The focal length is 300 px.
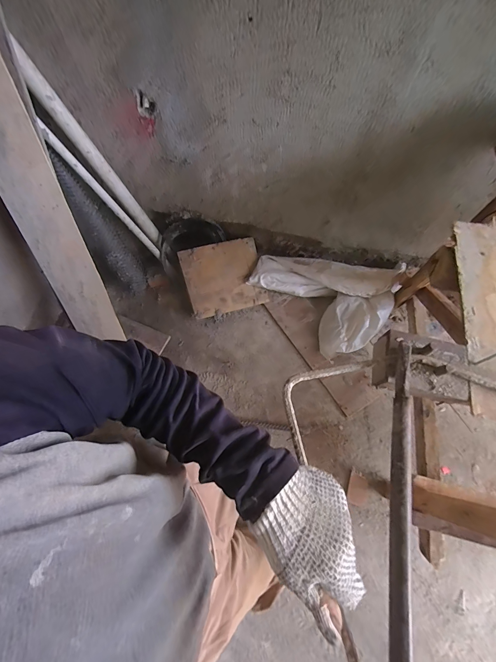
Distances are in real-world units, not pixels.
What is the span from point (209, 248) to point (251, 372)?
62.3cm

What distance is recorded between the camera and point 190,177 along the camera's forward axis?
1.16m

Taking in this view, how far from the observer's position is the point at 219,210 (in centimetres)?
129.0

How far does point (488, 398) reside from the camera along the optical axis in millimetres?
389

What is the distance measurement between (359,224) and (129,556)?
4.358ft

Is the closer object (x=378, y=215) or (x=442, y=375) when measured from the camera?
(x=442, y=375)

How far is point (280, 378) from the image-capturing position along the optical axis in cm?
131.8

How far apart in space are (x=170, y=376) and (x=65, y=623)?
20.5 cm

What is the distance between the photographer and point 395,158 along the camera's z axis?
964 mm

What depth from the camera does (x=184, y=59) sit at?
0.84 metres

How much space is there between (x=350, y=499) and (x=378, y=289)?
0.88 meters

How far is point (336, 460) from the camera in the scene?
1.24 m

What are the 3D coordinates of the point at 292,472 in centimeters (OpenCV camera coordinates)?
(4.4, 14.1, 29.6)

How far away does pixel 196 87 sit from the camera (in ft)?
2.87

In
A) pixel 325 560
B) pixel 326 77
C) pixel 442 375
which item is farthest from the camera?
pixel 326 77

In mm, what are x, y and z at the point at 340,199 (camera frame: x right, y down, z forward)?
(361, -512, 1153)

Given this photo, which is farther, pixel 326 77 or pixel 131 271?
pixel 131 271

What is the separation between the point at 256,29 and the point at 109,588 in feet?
3.51

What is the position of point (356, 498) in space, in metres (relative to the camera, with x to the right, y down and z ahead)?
(0.423, 0.654, 1.162)

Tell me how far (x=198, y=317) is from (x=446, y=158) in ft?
3.59

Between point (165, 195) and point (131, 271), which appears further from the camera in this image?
point (131, 271)

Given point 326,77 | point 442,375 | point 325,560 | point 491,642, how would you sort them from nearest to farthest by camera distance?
point 325,560, point 442,375, point 326,77, point 491,642

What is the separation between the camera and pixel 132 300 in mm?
1487
